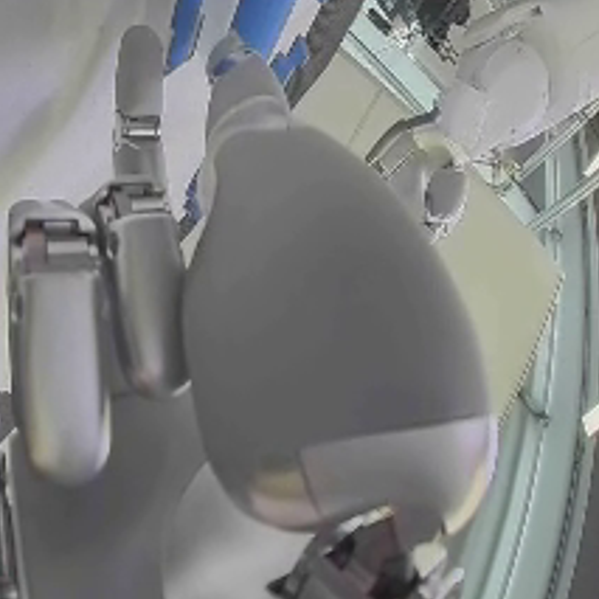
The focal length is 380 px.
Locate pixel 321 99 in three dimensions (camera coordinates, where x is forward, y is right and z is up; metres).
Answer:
(1.082, 0.081, 0.473)

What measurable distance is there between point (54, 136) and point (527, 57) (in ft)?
1.25

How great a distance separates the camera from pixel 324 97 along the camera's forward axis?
108.5cm

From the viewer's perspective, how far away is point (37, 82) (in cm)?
8.2

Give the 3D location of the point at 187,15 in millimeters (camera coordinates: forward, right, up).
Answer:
(104, -35, 74)

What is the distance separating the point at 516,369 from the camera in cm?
132.0

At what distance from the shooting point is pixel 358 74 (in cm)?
112.4

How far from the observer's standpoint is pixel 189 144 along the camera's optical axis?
249mm

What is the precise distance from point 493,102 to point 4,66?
372 millimetres

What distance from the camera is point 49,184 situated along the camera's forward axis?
123 millimetres

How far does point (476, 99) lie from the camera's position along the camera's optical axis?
12.59 inches

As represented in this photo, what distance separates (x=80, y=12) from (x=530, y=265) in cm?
155.3

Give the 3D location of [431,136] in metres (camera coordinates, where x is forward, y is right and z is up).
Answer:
(0.352, 0.134, 0.119)

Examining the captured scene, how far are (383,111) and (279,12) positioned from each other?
1.12m

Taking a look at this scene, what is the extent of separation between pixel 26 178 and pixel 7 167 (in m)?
0.01

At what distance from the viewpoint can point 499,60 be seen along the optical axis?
305 millimetres

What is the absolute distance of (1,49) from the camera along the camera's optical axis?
62 millimetres
